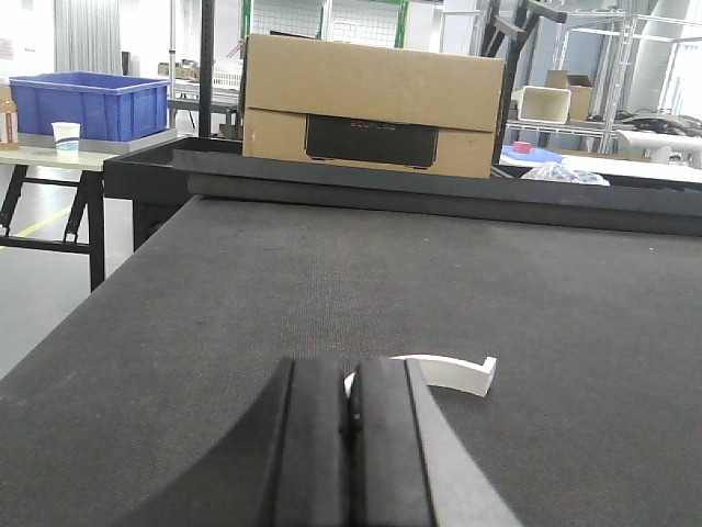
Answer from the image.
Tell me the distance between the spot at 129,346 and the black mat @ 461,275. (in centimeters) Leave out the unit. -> 40.5
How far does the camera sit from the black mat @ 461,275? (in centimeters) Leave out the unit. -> 68.4
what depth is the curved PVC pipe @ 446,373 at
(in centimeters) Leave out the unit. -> 42.3
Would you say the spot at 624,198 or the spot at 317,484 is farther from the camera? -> spot at 624,198
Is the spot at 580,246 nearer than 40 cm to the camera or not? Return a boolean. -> False
